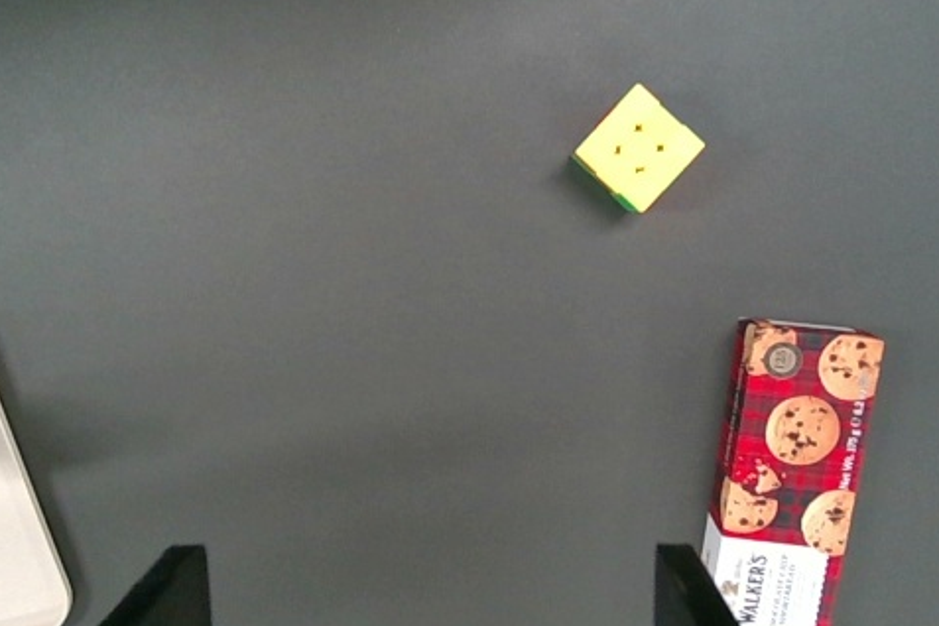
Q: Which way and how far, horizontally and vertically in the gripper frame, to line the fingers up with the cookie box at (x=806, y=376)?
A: Shift 22.6 centimetres to the right and 4.2 centimetres down.
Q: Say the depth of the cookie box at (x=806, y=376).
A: Close to 49.4 centimetres.
